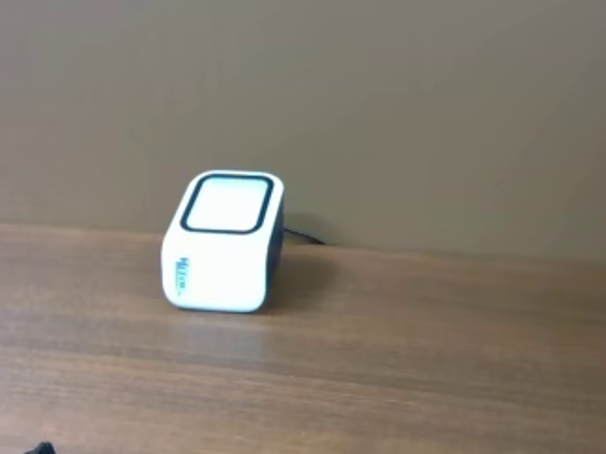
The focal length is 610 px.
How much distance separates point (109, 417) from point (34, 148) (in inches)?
15.22

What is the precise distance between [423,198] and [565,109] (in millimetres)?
158

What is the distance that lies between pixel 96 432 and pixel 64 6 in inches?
16.64

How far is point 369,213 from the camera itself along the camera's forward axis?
0.628 metres

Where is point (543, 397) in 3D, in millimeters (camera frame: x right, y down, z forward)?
(167, 118, 403)

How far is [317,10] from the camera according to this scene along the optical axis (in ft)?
1.848

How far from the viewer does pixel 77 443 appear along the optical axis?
0.378 metres

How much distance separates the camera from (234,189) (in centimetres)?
56.7

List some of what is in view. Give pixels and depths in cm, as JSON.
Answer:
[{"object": "scanner", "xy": [225, 243], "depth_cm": 50.9}]

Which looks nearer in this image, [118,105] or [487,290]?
[487,290]

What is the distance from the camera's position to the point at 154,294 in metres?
0.556

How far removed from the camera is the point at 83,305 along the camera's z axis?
21.27 inches

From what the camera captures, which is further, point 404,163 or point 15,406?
point 404,163

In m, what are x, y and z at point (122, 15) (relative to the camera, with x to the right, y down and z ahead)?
(-0.170, -0.201, 0.606)

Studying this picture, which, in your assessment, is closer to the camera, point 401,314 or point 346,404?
point 346,404

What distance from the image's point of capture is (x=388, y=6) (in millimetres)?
549

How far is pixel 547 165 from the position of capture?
569mm

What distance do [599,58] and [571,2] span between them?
5.5cm
